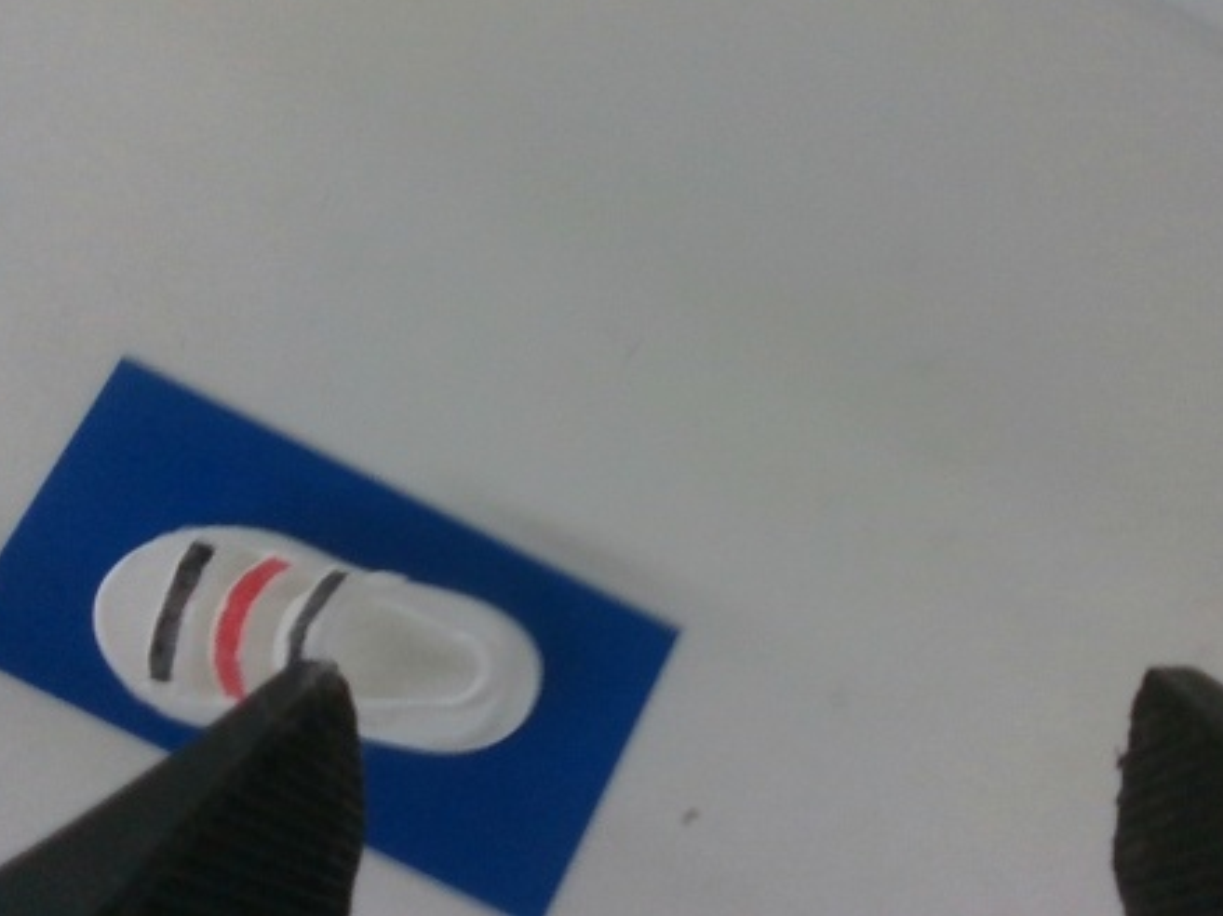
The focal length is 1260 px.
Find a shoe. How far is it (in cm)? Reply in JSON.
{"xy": [300, 635], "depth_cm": 37.3}
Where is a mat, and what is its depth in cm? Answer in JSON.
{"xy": [593, 682], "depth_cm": 41.5}
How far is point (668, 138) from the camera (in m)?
0.451
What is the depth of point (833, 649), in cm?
43.1
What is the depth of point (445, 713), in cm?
39.2
